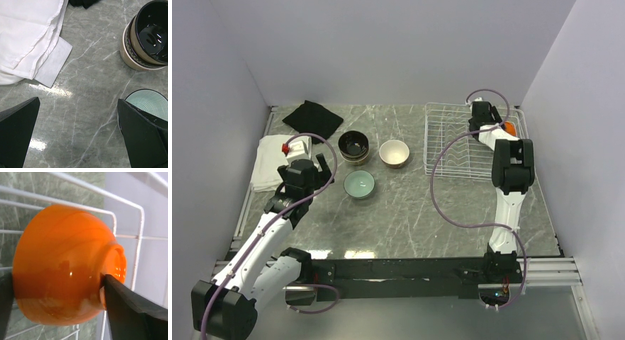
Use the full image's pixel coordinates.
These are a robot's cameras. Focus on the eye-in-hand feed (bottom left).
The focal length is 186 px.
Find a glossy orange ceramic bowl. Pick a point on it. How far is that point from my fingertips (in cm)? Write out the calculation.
Where the fingertips would meet: at (58, 277), depth ≈ 14.9 cm
Glossy orange ceramic bowl: at (61, 260), depth ≈ 12.9 cm
Forward = object depth - fingertip depth = 12.9 - 14.9 = -2.0 cm
Right of the fingertips ≈ 0.3 cm
Down from the fingertips ≈ -1.4 cm
Distance = sqrt(forward^2 + right^2 + down^2) = sqrt((-2.0)^2 + 0.3^2 + (-1.4)^2) = 2.5 cm
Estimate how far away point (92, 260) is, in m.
0.134
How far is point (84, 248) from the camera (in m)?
0.134
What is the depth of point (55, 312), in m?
0.134
